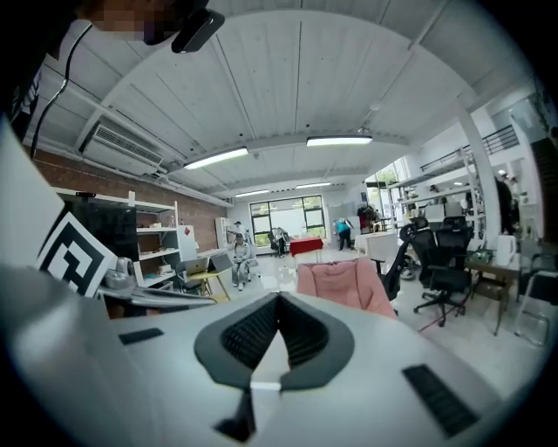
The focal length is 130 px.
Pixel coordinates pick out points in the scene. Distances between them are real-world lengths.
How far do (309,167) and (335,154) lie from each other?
893 millimetres

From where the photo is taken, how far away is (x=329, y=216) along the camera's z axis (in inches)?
196.39

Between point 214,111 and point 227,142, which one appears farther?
point 227,142

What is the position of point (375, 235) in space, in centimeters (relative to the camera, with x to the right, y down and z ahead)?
(218.7, 20.6, 263.2)

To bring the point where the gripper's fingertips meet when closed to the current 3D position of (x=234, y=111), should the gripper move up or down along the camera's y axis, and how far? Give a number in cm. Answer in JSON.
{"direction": "up", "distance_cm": 165.3}

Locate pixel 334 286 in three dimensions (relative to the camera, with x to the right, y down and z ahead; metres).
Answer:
(0.436, 0.484, 0.957)

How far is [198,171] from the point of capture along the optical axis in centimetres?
289.5

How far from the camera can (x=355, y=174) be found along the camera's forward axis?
387.4 cm

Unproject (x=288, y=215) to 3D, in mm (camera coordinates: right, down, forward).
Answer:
(312, -419, 4959)

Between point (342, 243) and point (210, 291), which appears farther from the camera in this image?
point (342, 243)

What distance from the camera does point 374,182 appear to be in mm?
5050

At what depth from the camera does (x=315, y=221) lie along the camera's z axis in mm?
4918

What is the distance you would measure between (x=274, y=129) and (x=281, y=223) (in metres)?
3.385

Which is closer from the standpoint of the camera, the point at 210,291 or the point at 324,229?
the point at 210,291

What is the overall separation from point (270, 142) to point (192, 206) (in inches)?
121.12

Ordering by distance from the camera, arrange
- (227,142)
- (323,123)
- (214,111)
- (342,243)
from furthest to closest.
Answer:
(342,243), (227,142), (323,123), (214,111)

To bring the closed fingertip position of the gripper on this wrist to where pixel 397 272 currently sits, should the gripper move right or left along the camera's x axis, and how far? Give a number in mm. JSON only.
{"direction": "right", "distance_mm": 1190}

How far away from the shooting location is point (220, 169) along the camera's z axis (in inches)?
120.82

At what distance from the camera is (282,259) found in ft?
15.656

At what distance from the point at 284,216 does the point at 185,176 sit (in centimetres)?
350.9

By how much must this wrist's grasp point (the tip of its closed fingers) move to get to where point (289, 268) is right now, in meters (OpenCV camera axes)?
(0.296, 1.172, 3.605)

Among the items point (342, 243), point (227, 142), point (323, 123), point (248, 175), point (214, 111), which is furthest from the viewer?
point (342, 243)

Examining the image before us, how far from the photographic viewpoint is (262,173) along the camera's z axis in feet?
12.197

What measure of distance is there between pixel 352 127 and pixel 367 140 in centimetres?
41.0

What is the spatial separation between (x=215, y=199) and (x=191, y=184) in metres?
0.971

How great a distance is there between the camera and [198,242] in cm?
371.5

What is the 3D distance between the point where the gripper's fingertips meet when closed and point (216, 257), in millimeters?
1809
